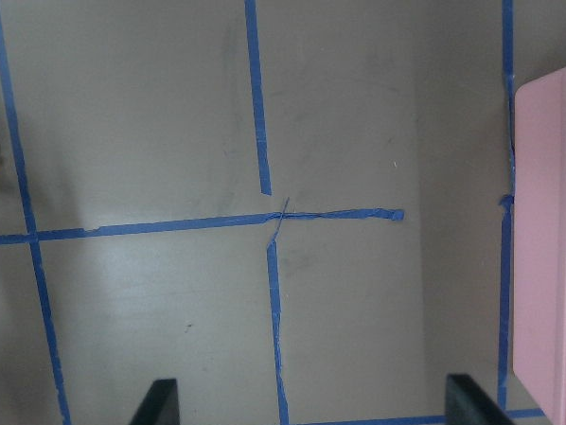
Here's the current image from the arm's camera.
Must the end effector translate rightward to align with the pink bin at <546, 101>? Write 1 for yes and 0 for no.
1
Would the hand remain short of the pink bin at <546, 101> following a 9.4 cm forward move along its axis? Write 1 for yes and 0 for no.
1
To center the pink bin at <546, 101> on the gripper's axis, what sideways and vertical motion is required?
right by 20.9 cm / up by 14.3 cm
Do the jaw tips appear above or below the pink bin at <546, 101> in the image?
below
